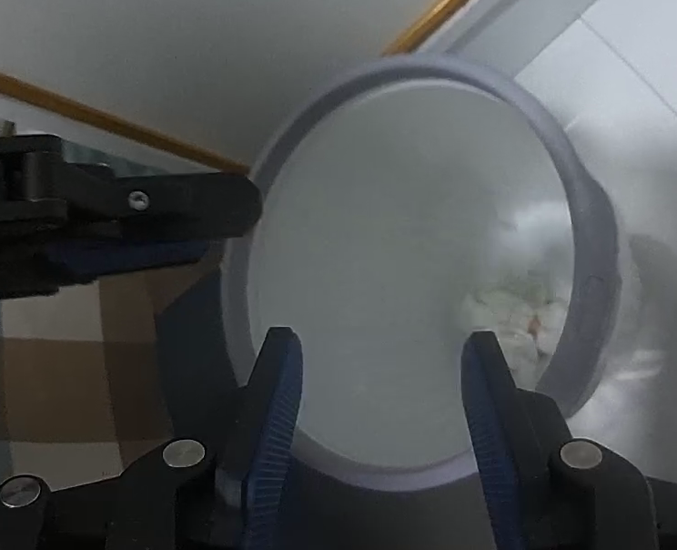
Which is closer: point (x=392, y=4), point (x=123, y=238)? point (x=123, y=238)
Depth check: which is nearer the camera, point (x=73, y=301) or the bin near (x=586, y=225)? the bin near (x=586, y=225)
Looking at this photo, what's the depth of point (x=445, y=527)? 45.0 centimetres
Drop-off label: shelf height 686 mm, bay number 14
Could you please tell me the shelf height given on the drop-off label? 686 mm
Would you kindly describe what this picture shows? Black and blue gripper fingers are held over a round, grey-rimmed bin with some crumpled whitish material inside, next to white tiles and a checked surface.
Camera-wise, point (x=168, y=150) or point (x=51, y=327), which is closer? point (x=51, y=327)
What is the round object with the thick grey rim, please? A bin
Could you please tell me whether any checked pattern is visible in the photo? Yes, there is a checked pattern at the left side.
